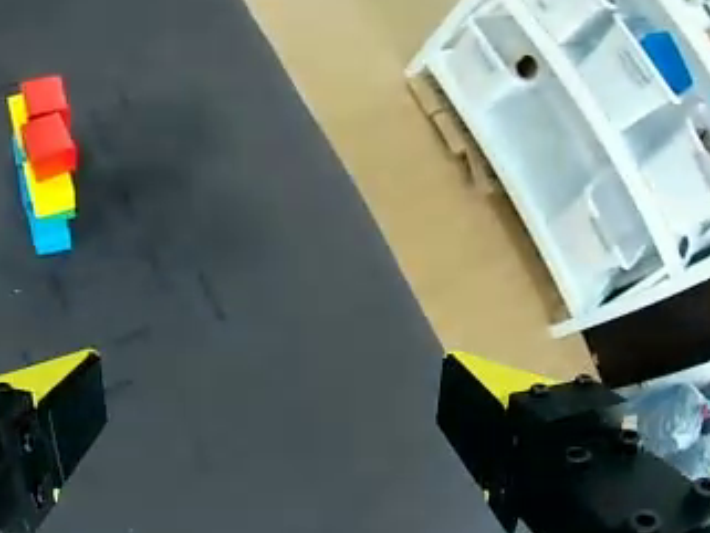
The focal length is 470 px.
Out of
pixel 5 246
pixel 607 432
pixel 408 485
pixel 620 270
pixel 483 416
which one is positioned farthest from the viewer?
pixel 620 270

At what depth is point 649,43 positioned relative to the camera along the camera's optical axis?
103.2cm

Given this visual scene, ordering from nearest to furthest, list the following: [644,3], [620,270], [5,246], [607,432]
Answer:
[607,432]
[5,246]
[644,3]
[620,270]

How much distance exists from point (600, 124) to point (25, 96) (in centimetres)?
135.3

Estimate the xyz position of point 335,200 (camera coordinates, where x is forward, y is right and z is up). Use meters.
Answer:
(0.462, -0.020, 0.066)

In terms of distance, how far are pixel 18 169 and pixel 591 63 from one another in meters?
1.359

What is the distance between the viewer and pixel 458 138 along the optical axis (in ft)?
5.230

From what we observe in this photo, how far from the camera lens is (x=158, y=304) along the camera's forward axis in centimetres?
35.4

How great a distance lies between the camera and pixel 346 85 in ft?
4.946

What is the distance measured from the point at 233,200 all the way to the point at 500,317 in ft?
4.071

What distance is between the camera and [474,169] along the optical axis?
62.17 inches

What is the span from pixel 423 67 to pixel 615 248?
0.938 m

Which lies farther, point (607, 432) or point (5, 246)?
point (5, 246)

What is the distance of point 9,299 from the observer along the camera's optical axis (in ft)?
0.967

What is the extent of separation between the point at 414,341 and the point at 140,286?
25.7 cm

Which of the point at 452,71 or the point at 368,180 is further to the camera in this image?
the point at 452,71

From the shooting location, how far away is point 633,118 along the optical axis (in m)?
1.095

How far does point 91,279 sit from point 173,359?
92mm

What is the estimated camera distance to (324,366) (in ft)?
1.323

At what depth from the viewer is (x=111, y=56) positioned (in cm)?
39.6

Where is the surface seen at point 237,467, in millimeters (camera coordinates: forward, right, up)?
(342, -87, -164)

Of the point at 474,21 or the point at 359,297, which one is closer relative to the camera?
the point at 359,297

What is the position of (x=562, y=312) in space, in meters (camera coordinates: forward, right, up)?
(1.626, 0.777, -0.193)
